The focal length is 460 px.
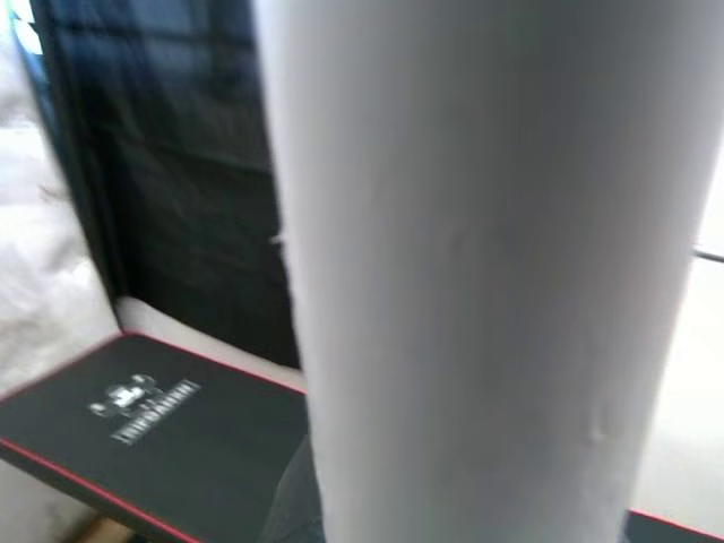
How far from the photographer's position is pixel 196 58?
818 millimetres

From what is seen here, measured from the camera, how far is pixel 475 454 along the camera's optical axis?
0.277 ft

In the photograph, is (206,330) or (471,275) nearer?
(471,275)

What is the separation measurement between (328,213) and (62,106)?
3.431 ft

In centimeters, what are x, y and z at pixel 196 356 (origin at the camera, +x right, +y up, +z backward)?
(-29.7, -16.1, -81.6)

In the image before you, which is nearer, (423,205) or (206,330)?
(423,205)

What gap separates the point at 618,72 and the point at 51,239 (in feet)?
3.407

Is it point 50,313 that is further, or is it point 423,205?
point 50,313

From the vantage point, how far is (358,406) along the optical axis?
0.282 feet

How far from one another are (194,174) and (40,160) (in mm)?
287

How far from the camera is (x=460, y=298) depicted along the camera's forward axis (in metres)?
0.076

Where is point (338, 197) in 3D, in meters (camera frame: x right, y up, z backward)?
(-0.004, 0.013, -0.082)

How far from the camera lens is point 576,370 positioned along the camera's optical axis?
0.084 metres

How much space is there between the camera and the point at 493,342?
7.8 centimetres

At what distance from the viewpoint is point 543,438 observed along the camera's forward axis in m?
0.085

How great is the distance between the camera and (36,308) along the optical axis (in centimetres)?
86.2

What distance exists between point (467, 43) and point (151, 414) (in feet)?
2.411

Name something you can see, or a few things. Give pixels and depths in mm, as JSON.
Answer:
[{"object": "handle", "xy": [487, 283], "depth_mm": 75}]
